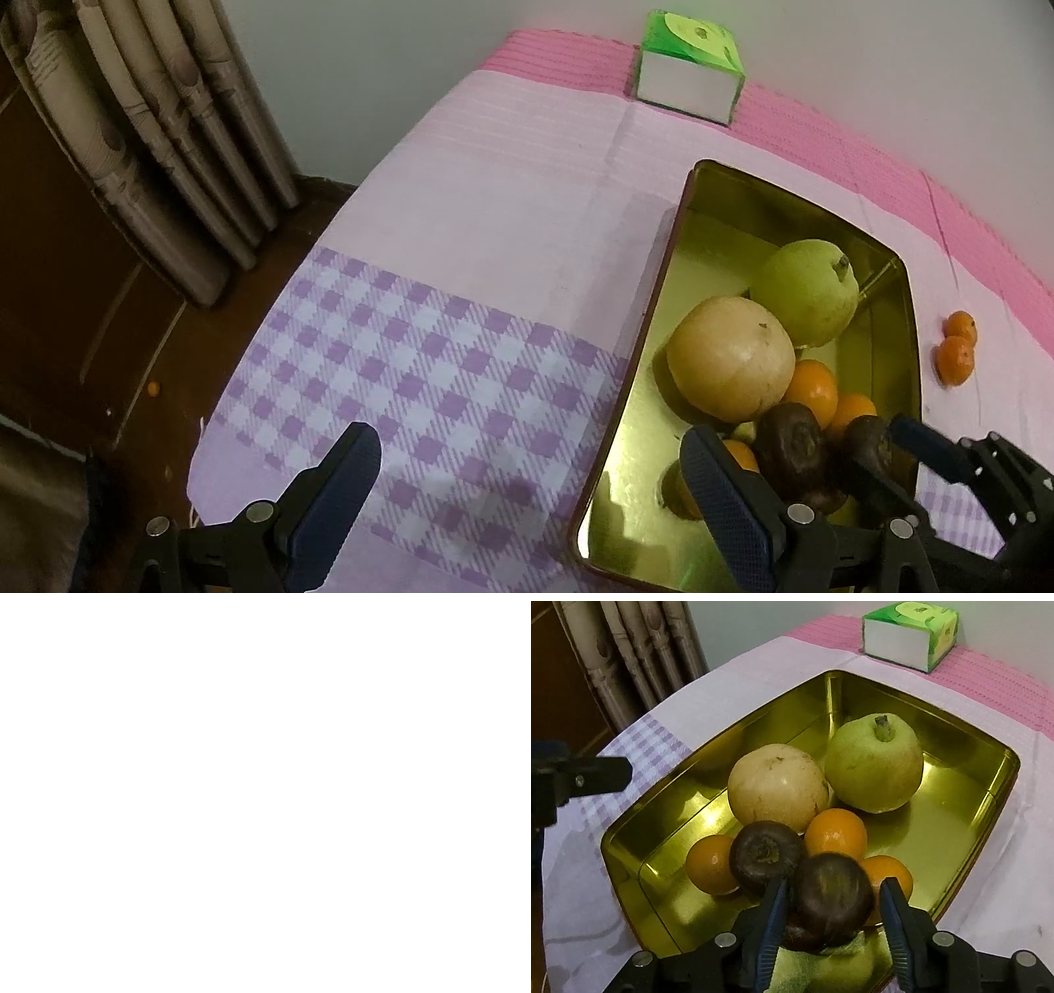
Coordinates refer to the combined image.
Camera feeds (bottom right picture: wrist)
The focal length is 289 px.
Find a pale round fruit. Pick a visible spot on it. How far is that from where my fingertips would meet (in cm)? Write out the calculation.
Where the fingertips would meet: pixel (834, 889), depth ≈ 12.9 cm
Pale round fruit: pixel (777, 787), depth ≈ 15.8 cm
Forward = object depth − fingertip depth = 15.8 − 12.9 = 2.9 cm
Right of the fingertips ≈ -3.1 cm
Down from the fingertips ≈ -5.0 cm
Straight-line distance = √(forward² + right² + down²) = √(2.9² + (-3.1)² + (-5.0)²) = 6.6 cm
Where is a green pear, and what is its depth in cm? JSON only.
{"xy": [875, 763], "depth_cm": 15.4}
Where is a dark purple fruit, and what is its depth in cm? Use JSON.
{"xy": [833, 889], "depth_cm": 10.8}
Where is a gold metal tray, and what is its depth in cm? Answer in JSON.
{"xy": [970, 817], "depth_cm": 19.0}
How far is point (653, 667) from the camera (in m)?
0.77
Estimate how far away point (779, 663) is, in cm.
34.0
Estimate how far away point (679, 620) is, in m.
0.73
